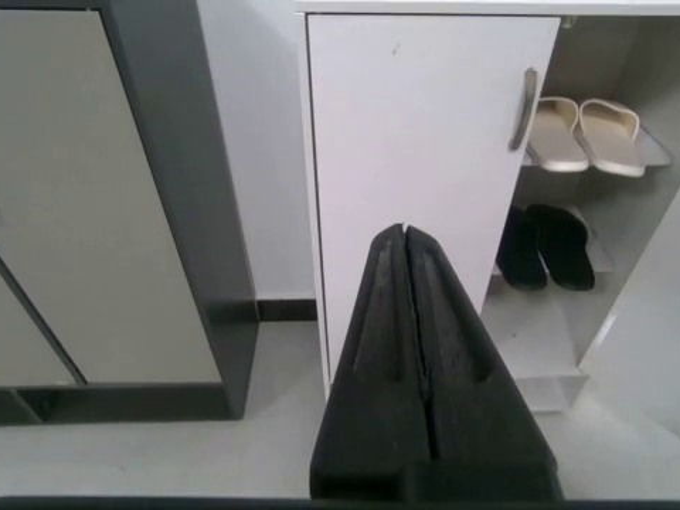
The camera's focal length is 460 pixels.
Of the point at (9, 295) and the point at (101, 415), the one sitting further away is the point at (101, 415).
The point at (101, 415) lies at a distance from the point at (602, 451) of about 93.3 cm.
The depth of the point at (210, 211) is 71.2 cm.
Measured point to point, the point at (210, 211) and the point at (116, 471) are 49.5 cm apart.
The depth at the point at (121, 136) is 49.7 cm.
